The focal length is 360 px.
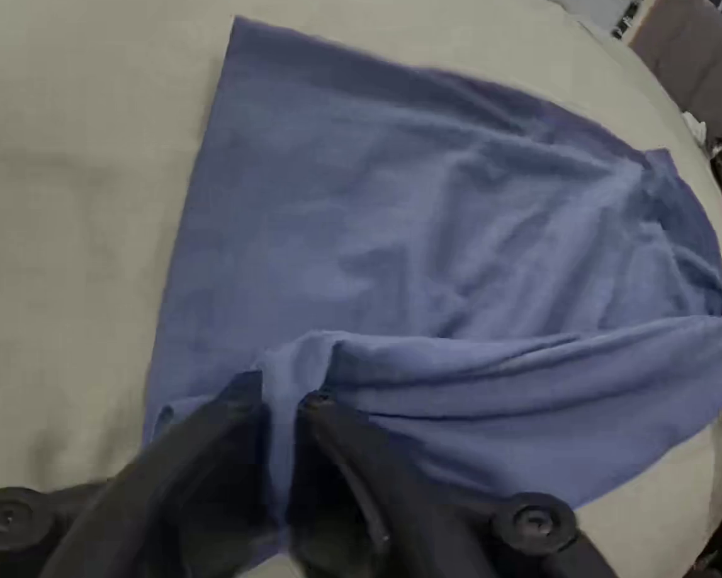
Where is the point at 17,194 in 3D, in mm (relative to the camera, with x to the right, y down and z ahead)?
(-176, -43, 121)

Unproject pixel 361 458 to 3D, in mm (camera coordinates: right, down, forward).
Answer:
(2, 37, 75)

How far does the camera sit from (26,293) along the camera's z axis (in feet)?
0.365

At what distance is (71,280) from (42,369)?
1.69 inches

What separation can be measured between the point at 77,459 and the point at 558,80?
0.570 metres

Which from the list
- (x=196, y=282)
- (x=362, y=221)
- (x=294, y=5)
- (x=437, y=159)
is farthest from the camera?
(x=294, y=5)

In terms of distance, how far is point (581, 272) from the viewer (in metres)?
0.207

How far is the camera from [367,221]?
166mm

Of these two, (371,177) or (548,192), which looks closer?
(371,177)

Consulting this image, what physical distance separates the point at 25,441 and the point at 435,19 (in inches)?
19.78

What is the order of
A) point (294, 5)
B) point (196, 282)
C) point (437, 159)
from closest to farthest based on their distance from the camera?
1. point (196, 282)
2. point (437, 159)
3. point (294, 5)

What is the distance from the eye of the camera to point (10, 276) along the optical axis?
110 millimetres

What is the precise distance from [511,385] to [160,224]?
18.5cm

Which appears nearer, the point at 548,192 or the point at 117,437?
the point at 117,437

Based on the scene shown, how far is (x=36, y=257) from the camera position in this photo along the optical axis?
4.63 inches

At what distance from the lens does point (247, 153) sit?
0.166m

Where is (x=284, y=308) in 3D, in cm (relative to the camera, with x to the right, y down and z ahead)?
(-3.0, 0.8, 14.3)

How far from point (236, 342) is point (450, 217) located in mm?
123

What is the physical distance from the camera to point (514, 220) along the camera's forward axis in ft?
0.674

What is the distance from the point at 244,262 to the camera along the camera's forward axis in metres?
0.150

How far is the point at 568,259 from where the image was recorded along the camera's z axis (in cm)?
20.7

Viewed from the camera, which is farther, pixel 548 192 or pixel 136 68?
pixel 548 192

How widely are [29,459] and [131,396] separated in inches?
2.18
